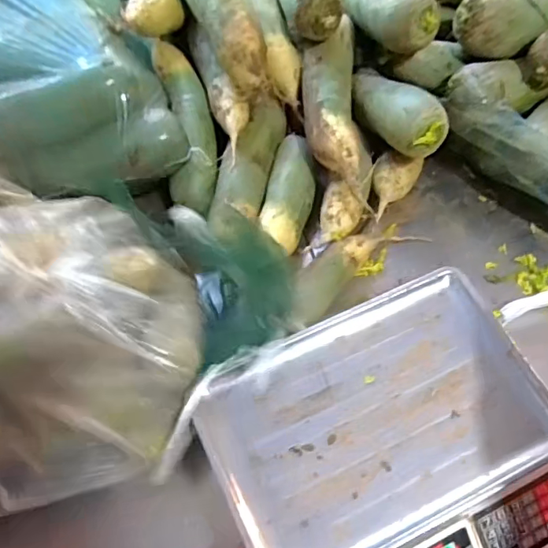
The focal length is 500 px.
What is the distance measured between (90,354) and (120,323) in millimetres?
38

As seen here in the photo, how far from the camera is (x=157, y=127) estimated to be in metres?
0.678

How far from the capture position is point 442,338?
20.68 inches

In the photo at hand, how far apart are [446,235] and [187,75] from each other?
0.414m

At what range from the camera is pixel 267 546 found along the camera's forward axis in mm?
426

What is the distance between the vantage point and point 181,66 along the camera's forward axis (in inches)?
29.95

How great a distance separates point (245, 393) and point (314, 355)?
84 millimetres

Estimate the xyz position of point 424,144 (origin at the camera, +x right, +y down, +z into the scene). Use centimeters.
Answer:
(19.3, -15.5, 64.8)

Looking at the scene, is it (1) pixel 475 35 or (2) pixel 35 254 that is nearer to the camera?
(2) pixel 35 254

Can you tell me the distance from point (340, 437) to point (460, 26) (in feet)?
1.798

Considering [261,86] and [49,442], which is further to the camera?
[261,86]

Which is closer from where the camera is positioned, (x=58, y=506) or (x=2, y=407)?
(x=2, y=407)

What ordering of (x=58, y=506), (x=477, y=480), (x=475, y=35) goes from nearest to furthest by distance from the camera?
(x=477, y=480) → (x=58, y=506) → (x=475, y=35)

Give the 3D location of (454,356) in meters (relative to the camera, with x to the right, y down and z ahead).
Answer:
(0.195, 0.089, 0.509)

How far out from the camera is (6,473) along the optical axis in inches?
18.18

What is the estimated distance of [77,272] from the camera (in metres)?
0.497

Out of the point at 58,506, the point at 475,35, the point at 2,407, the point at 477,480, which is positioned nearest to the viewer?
the point at 477,480

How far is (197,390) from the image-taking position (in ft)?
1.658

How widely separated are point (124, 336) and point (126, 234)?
6.39 inches

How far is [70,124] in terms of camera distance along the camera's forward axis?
2.171 feet

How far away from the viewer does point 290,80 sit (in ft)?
2.492

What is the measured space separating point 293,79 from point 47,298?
1.524ft

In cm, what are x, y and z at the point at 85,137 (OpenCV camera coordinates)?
(-21.0, -14.6, 67.1)
